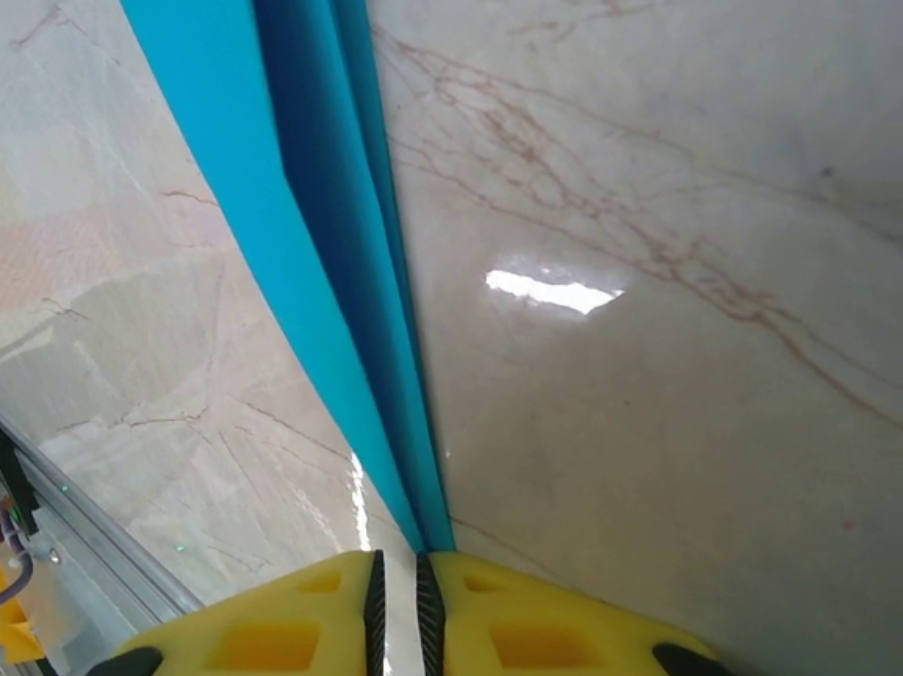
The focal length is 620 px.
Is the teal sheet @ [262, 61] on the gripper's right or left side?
left

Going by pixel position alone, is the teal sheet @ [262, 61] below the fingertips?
no

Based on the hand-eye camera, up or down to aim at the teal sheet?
up

